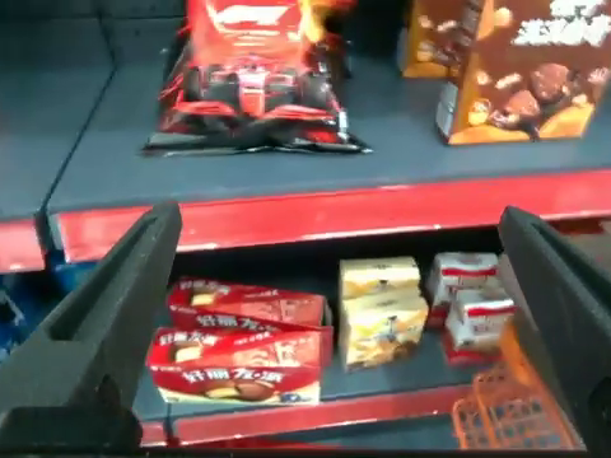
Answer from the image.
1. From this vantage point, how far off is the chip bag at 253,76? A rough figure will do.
13 inches
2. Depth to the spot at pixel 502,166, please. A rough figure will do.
14 inches
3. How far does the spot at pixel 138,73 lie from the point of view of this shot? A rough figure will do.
20 inches
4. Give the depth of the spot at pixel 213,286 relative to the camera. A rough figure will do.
26 inches
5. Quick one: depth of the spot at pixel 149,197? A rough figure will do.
13 inches
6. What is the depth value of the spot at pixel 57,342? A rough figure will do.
3 inches
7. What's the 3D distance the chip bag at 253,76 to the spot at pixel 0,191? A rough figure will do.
9 inches
